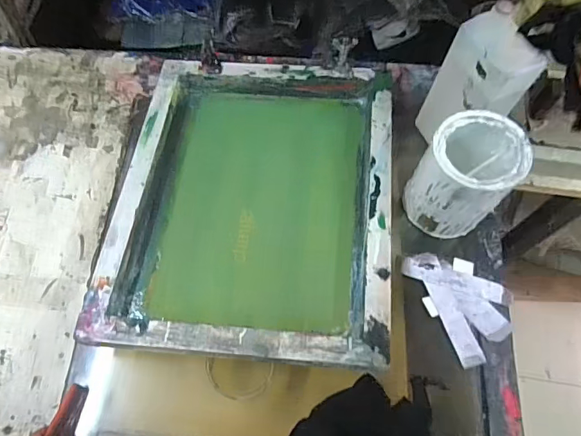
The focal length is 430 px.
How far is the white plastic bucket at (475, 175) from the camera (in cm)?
57.5
